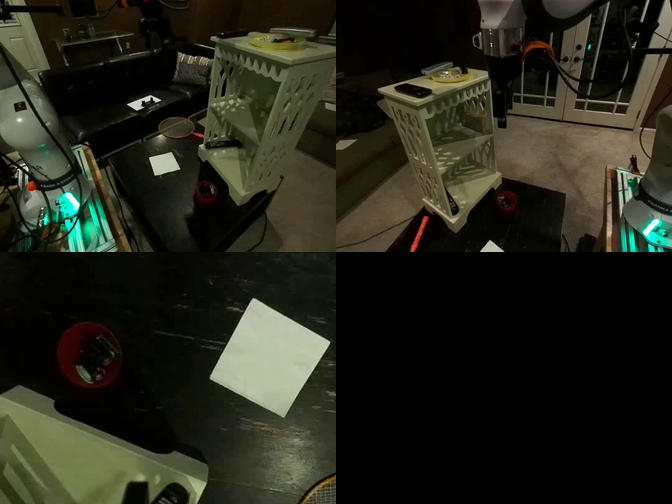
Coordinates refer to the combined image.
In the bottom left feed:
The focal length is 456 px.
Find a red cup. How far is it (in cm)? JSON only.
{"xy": [68, 352], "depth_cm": 86.6}
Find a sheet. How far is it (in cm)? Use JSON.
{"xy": [269, 357], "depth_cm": 86.4}
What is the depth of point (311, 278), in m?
0.812
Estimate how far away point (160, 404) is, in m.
0.912
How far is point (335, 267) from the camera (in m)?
0.802
